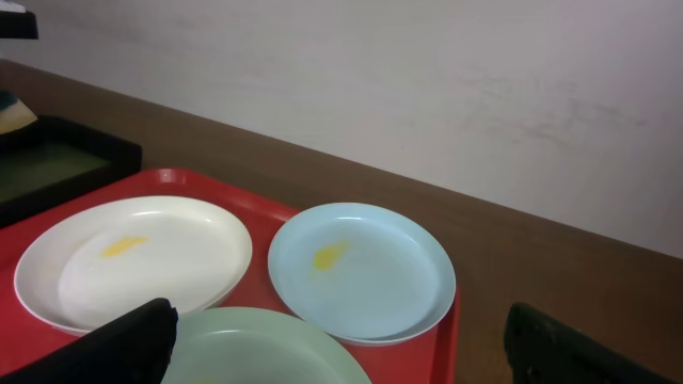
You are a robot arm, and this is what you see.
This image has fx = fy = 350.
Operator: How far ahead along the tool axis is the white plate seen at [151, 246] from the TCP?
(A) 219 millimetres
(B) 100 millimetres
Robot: (A) 219 millimetres
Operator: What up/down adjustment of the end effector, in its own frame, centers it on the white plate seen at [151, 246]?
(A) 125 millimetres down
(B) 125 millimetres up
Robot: (A) 125 millimetres down
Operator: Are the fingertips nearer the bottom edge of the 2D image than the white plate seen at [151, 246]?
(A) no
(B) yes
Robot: (B) yes
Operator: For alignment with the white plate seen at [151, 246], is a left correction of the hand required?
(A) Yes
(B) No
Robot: (A) Yes
